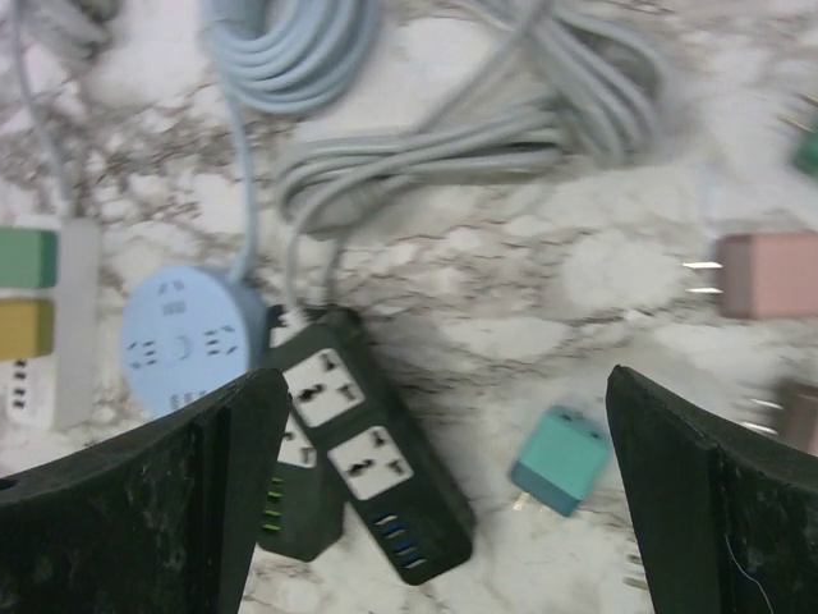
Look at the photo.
If we only count the gripper's forward direction, how far is the round blue socket from the fingertips (cm)? Tell me briefly.

About 14.7 centimetres along the axis.

If we only count the gripper's forward direction, how far is the white socket strip at (51, 380) from the fingertips (cm)? Tell me briefly.

13.6 centimetres forward.

Which way is the white socket strip at (51, 380) from the fingertips, left or right, and how far (cm)? Answer in a sentence.

It's 29.4 centimetres to the left.

Estimate the left/right move needed to align the gripper with the round blue socket. In cm, please. Answer in a sentence.

My estimate is 17.2 centimetres to the left.

